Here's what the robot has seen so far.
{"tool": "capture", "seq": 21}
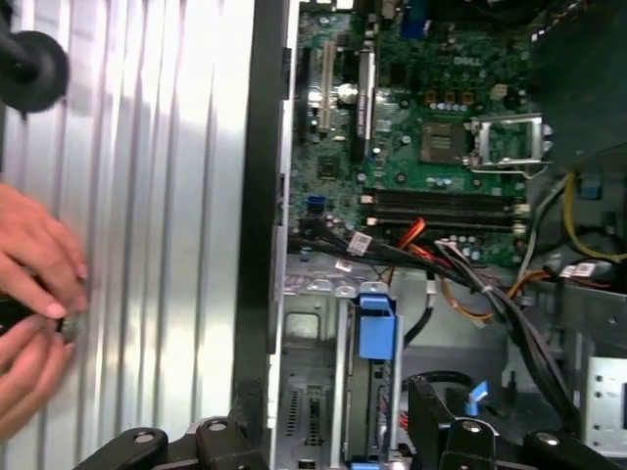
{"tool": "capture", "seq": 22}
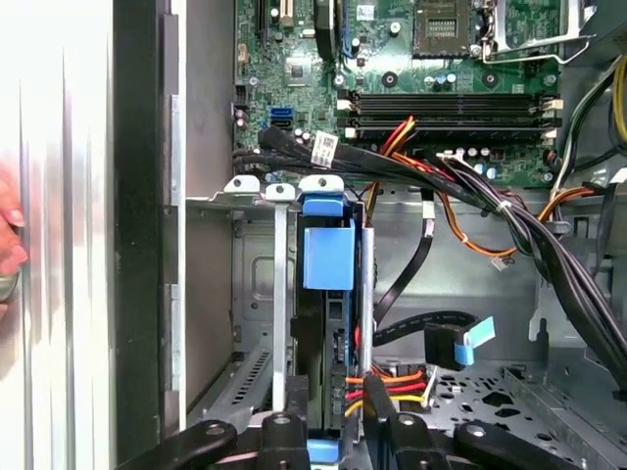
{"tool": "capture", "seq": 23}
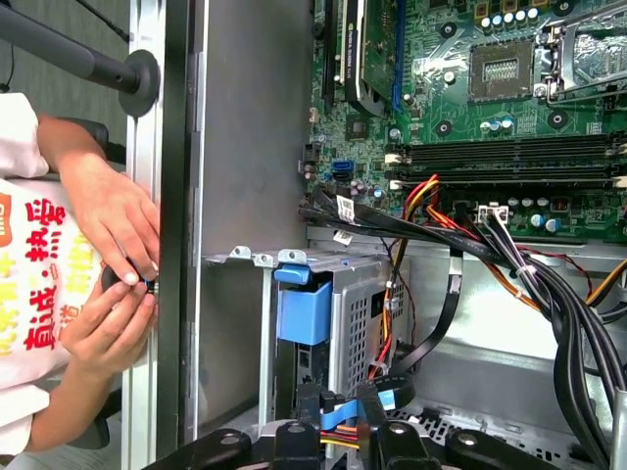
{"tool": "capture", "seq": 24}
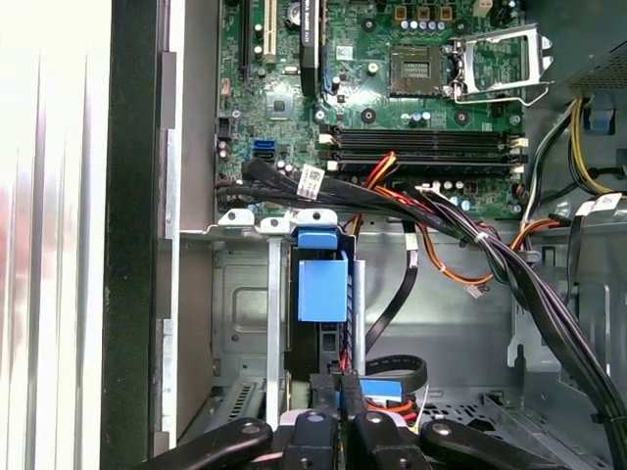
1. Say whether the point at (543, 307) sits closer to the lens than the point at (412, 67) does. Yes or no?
Yes.
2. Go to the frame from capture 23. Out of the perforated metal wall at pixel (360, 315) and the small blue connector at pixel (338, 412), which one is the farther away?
perforated metal wall
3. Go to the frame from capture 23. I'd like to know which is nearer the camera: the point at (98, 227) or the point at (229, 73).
point at (229, 73)
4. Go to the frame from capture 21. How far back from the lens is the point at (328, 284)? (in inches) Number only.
9.4
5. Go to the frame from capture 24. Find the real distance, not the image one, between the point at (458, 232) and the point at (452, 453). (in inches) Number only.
6.8
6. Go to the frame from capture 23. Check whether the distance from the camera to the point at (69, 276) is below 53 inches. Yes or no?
Yes.
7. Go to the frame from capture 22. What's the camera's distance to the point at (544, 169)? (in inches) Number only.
11.4
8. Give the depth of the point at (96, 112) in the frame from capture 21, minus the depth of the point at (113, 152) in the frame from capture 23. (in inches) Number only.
-11.6
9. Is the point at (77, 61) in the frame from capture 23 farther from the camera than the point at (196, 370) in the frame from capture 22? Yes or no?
Yes.
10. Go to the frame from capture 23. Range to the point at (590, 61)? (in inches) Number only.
9.7
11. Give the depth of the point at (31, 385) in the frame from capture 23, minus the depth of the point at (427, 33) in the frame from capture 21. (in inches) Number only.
8.3
